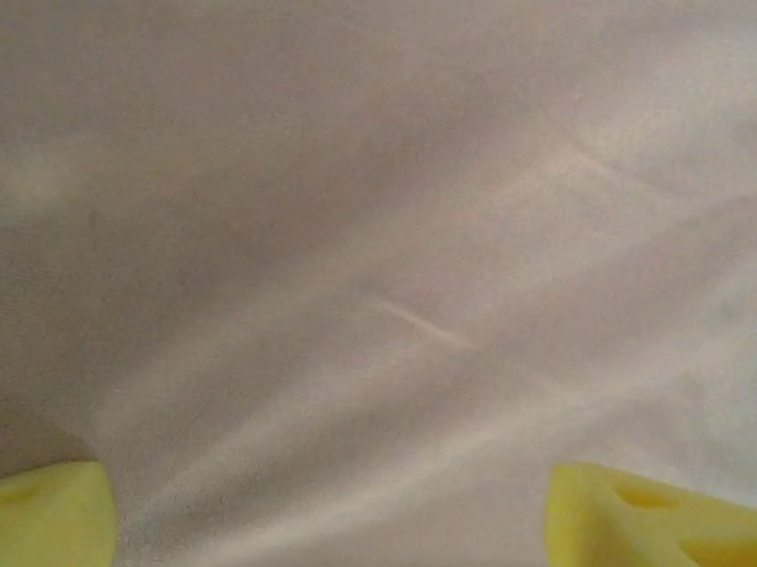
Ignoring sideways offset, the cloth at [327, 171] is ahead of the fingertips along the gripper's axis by 1.3 inches.
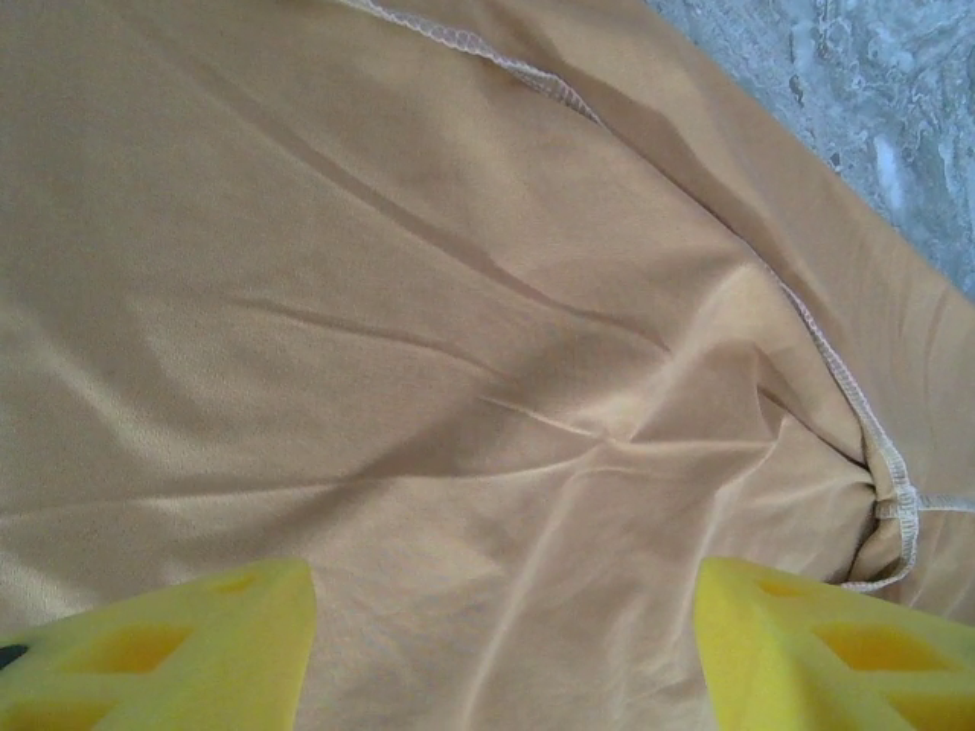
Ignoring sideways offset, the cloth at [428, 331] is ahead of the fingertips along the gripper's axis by 3.6 inches.
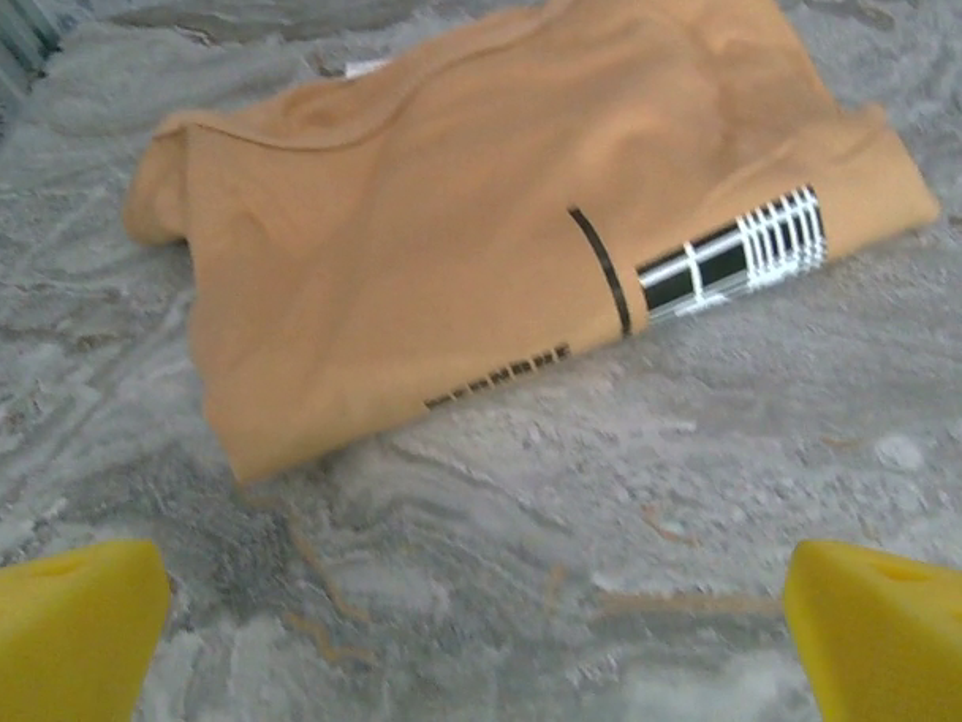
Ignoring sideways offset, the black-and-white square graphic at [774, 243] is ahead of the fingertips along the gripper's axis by 3.9 inches.
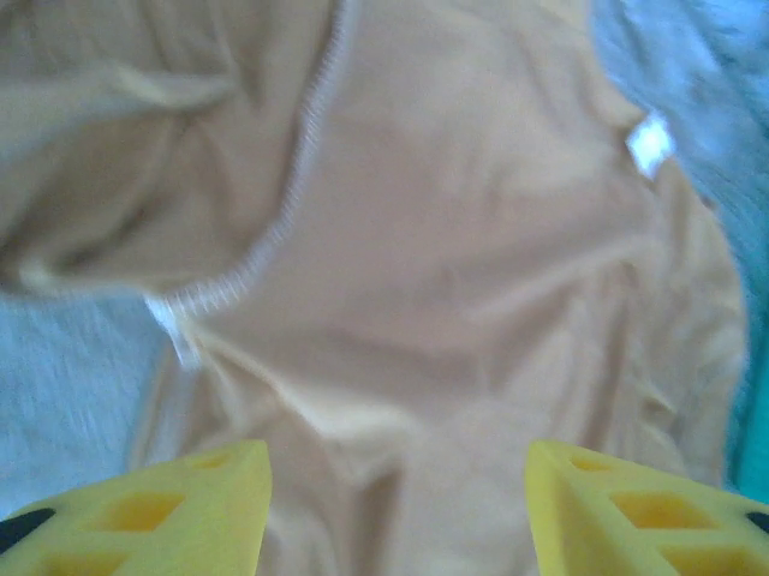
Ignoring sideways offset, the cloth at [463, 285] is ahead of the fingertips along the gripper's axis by 5.0 inches.
